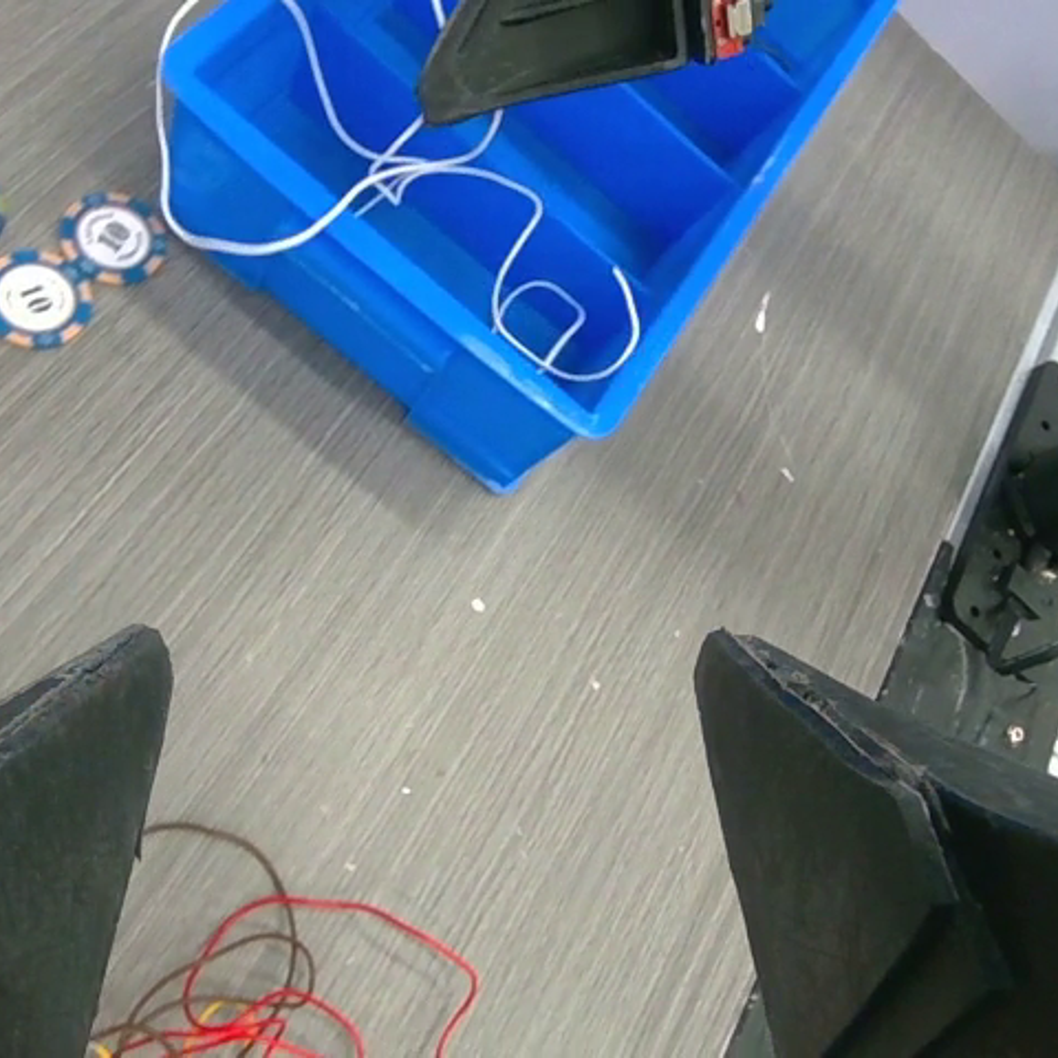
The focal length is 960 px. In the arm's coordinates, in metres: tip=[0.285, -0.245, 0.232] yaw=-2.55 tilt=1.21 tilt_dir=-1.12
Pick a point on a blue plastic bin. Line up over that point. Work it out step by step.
Blue plastic bin: pixel (655, 155)
Where the gripper would land: (240, 758)
Gap right in the image ≈ 0.161 m
Gap up in the image ≈ 0.274 m
Image right, in the arm's axes = (cos(yaw), sin(yaw)) = (cos(-2.55), sin(-2.55)) = (-0.830, -0.558)
Image up, in the arm's axes = (-sin(yaw), cos(yaw)) = (0.558, -0.830)
Move = gap right · image right + gap up · image up = 0.161 · (-0.830, -0.558) + 0.274 · (0.558, -0.830) = (0.019, -0.317) m
New position = tip + move = (0.285, -0.245) + (0.019, -0.317) = (0.304, -0.562) m
Length of the move = √(0.019² + (-0.317)²) = 0.318 m
Lined up already (within 0.02 m)? 0.318 ≥ 0.02, so no
